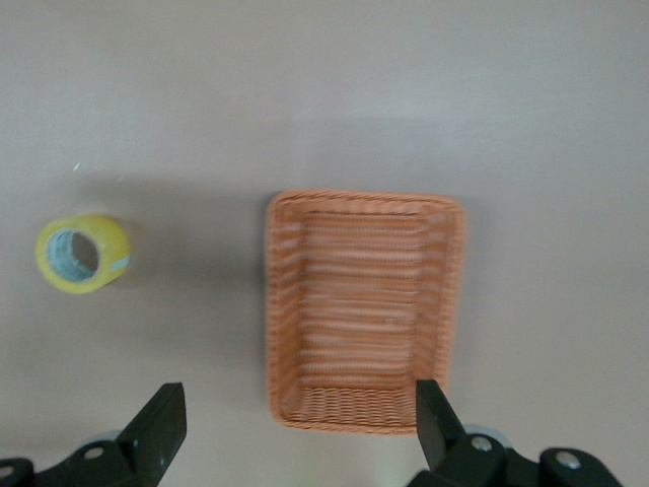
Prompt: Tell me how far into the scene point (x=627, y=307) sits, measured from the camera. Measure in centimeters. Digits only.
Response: 55.3

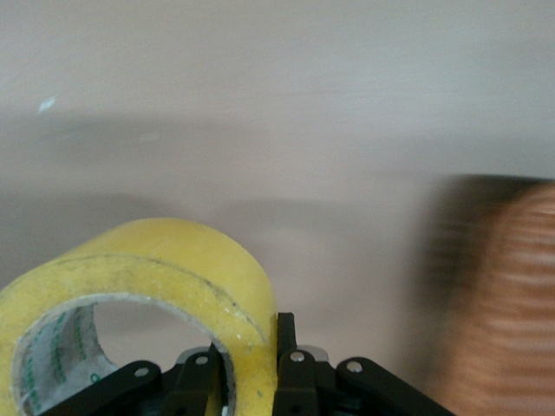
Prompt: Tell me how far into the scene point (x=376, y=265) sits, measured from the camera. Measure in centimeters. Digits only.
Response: 26.3

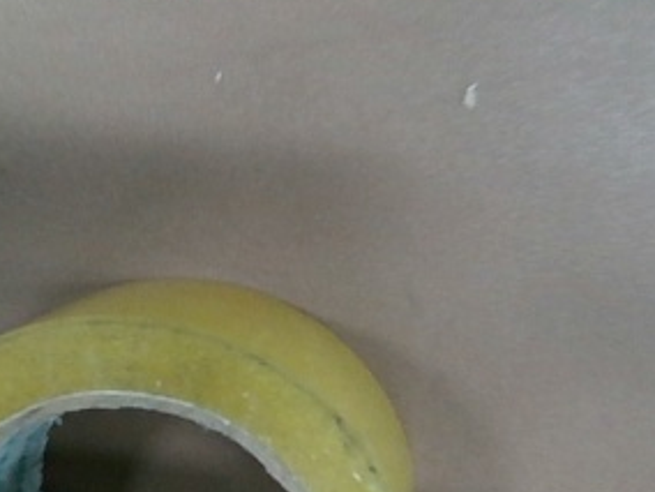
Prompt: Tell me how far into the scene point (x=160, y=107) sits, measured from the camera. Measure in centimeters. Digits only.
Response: 20.1

